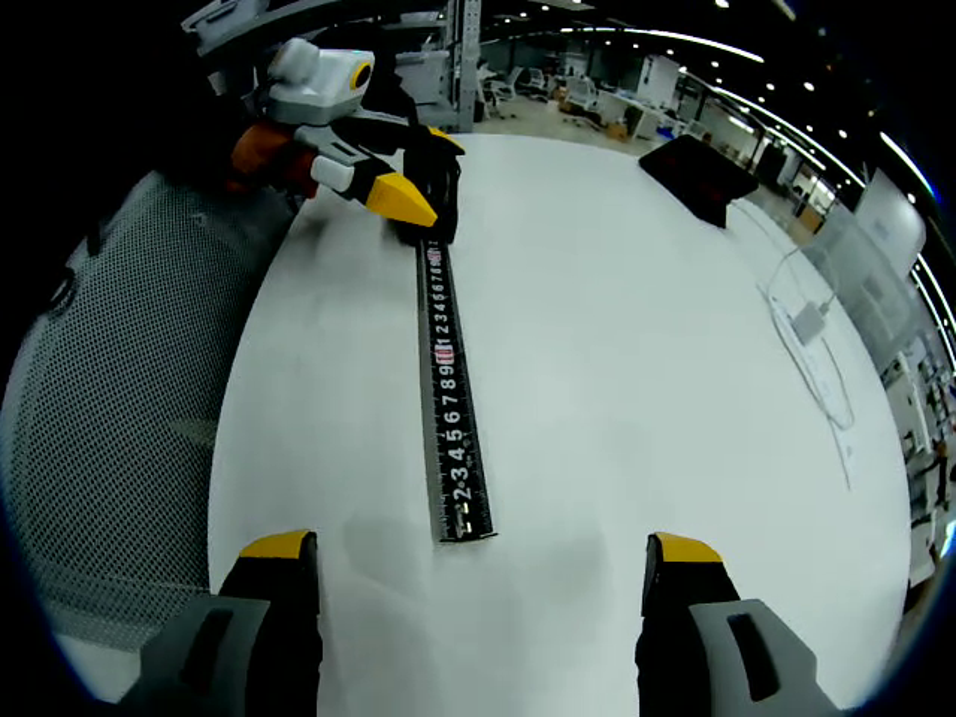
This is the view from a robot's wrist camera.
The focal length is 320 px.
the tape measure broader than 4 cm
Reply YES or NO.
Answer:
NO
